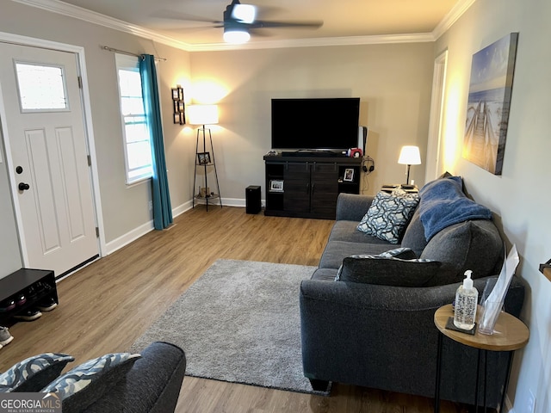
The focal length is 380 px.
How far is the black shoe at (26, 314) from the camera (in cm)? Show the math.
Edge pixels: (15, 318), (42, 312)
Real size parallel to the image plane ≈ 21.0 cm
Apparent size = sqrt((42 - 15)^2 + (318 - 312)^2) = 28 px
Depth = focal length * real size / apparent size = 380 * 21.0 / 28 = 285.0 cm
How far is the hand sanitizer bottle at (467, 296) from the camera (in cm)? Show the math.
Edge pixels: (468, 269), (463, 330)
Real size parallel to the image plane ≈ 24.1 cm
Apparent size = sqrt((468 - 463)^2 + (330 - 269)^2) = 61 px
Depth = focal length * real size / apparent size = 380 * 24.1 / 61 = 150.1 cm
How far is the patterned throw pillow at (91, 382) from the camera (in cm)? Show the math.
Edge pixels: (62, 412), (134, 353)
Real size parallel to the image plane ≈ 23.7 cm
Apparent size = sqrt((134 - 62)^2 + (412 - 353)^2) = 93 px
Depth = focal length * real size / apparent size = 380 * 23.7 / 93 = 96.8 cm
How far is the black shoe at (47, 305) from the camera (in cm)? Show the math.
Edge pixels: (39, 304), (58, 304)
Real size parallel to the image plane ≈ 15.1 cm
Apparent size = 58 - 39 = 19 px
Depth = focal length * real size / apparent size = 380 * 15.1 / 19 = 302.0 cm
